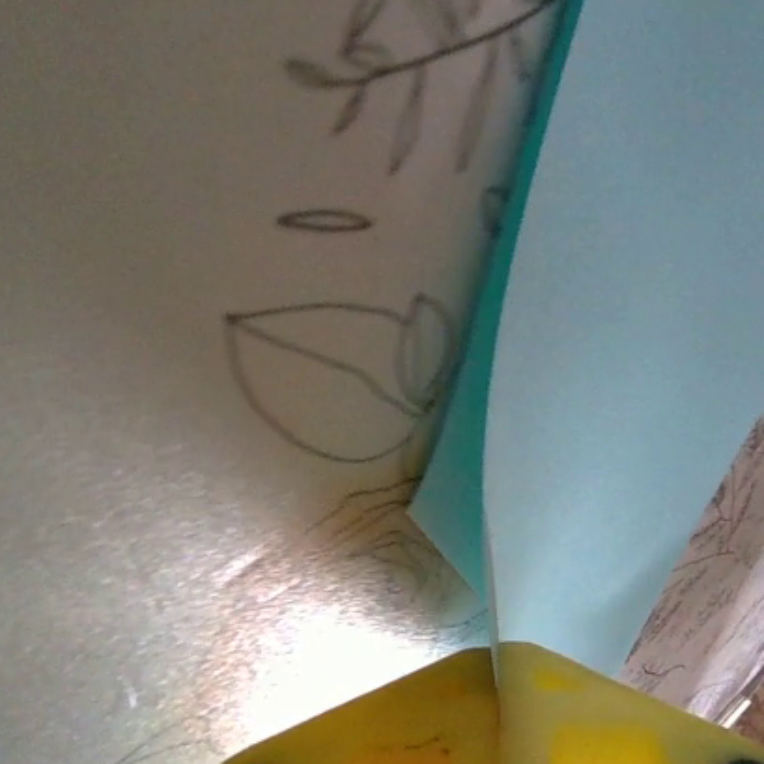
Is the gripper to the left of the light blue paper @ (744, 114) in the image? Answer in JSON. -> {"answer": true}
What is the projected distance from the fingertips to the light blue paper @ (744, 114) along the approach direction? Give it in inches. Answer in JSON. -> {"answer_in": 0.9}
